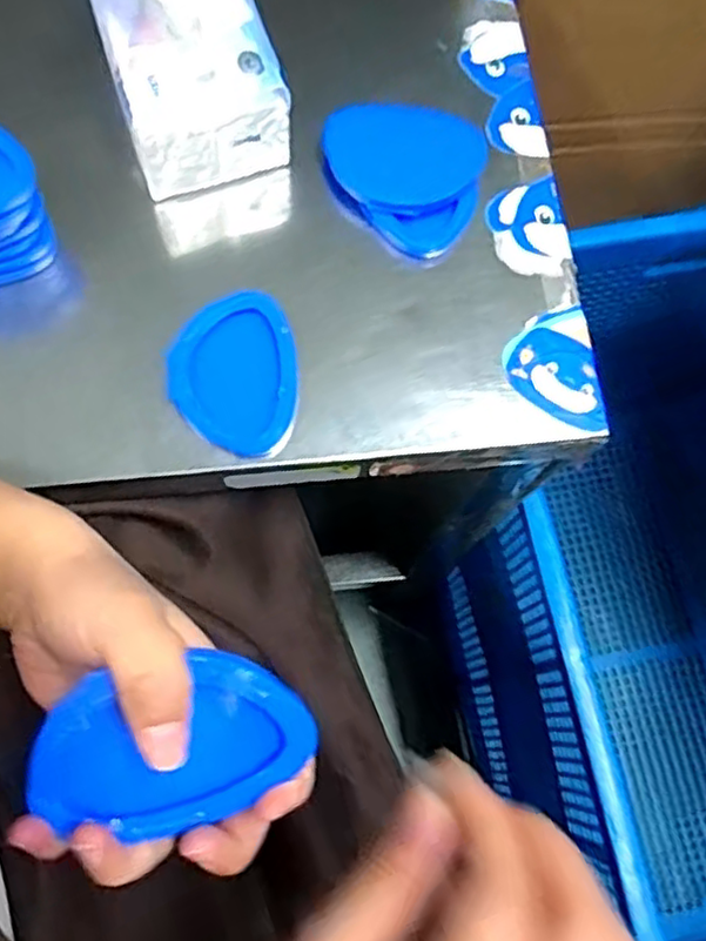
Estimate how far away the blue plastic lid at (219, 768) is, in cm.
26.0
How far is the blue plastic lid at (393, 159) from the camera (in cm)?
46.5
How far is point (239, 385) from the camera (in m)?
0.437
